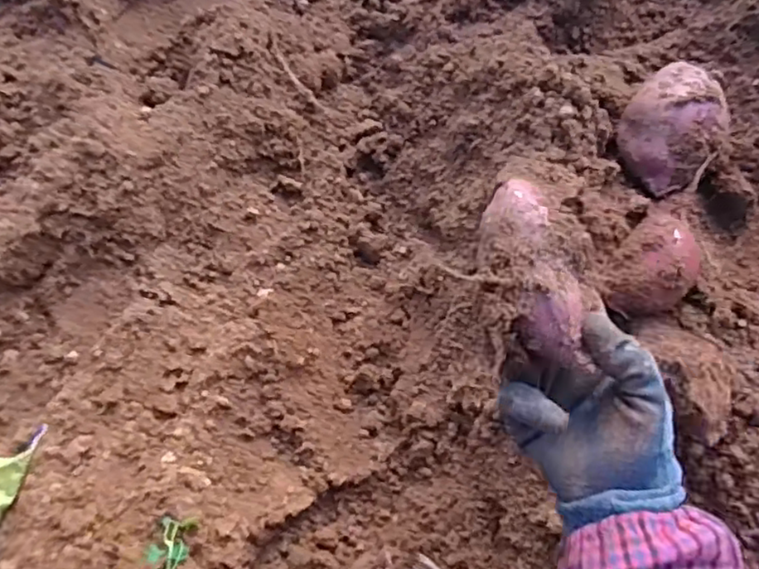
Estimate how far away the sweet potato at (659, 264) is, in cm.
63.4
